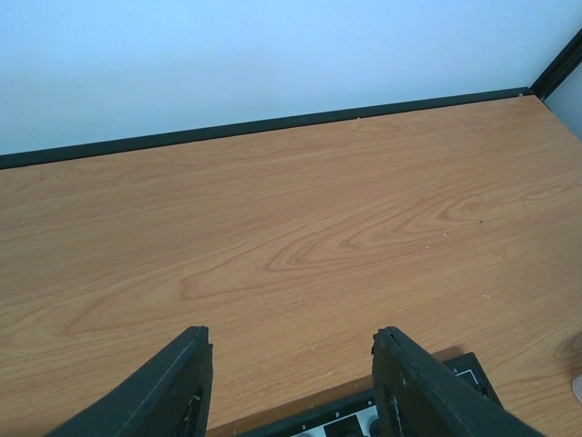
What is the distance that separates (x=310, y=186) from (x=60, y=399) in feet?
1.10

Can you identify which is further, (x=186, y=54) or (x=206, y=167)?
(x=206, y=167)

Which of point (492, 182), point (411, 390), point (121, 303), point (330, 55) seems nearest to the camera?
point (411, 390)

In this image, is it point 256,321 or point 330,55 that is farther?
point 330,55

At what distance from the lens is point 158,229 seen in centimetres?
39.3

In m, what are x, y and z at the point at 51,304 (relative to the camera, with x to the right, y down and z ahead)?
(-0.226, 0.082, 0.333)

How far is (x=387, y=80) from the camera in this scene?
55.9cm

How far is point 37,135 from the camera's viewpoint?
0.42m

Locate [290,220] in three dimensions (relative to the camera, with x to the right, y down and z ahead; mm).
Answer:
(-1, 3, 427)

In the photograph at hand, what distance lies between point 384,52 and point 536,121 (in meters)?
0.32

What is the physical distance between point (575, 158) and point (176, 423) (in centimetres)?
71.7

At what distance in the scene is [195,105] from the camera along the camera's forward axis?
1.544ft

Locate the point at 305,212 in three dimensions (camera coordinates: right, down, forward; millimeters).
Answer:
(18, -7, 437)

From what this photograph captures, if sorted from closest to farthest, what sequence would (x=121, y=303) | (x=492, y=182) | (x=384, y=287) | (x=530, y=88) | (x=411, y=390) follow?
(x=411, y=390) → (x=121, y=303) → (x=384, y=287) → (x=492, y=182) → (x=530, y=88)

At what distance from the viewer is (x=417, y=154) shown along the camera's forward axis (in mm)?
524

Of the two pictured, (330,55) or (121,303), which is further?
(330,55)

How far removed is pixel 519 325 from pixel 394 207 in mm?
194

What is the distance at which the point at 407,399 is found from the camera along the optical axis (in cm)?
7.3

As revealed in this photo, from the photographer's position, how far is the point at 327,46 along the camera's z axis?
46.5cm

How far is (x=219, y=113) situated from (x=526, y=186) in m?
0.46

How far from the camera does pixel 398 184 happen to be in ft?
1.60

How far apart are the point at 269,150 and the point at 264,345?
0.833 ft

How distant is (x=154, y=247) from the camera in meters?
0.38
